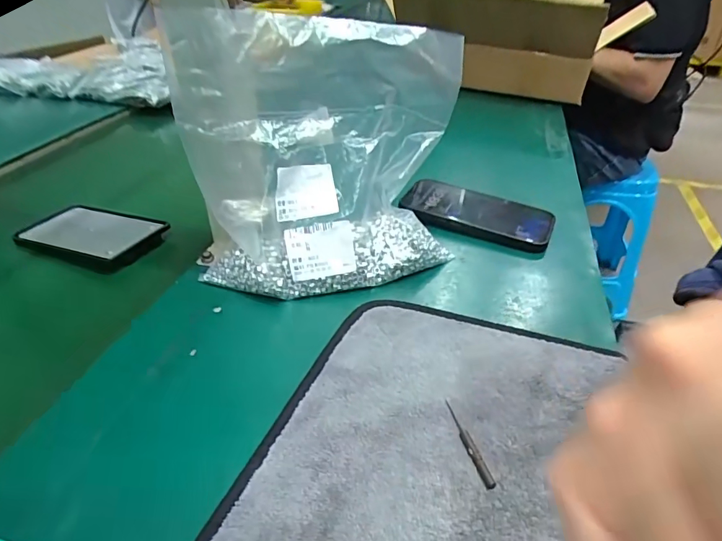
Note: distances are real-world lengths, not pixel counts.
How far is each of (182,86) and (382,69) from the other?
0.462 ft

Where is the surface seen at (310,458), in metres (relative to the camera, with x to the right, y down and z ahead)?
(-0.028, 0.103, 0.258)

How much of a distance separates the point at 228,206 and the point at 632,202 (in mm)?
1244

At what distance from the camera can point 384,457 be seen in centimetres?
25.9

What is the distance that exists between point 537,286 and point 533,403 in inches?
9.51

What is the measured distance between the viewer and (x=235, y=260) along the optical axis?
1.244 feet

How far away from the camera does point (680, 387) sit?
0.275ft

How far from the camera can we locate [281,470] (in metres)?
0.252

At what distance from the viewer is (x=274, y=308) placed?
36.7 cm

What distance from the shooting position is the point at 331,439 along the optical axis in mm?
266

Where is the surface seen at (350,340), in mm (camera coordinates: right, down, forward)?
(-7, 50, 331)

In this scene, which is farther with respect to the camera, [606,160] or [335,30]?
[606,160]

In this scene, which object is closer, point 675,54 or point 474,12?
point 474,12

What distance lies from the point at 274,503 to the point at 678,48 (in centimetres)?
118.9

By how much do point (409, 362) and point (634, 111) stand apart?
1141 millimetres

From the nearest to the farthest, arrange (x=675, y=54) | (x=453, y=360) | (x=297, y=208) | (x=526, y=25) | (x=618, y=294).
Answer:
(x=453, y=360)
(x=297, y=208)
(x=526, y=25)
(x=675, y=54)
(x=618, y=294)

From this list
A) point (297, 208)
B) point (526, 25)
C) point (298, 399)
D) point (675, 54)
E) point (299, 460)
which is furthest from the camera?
point (675, 54)

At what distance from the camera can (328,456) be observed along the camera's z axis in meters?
0.259

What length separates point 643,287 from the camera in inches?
72.93

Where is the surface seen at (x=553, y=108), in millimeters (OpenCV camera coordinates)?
(328, -275, 798)

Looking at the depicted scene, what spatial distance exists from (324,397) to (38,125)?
0.740 metres

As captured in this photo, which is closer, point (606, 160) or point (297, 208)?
point (297, 208)

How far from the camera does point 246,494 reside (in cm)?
24.1
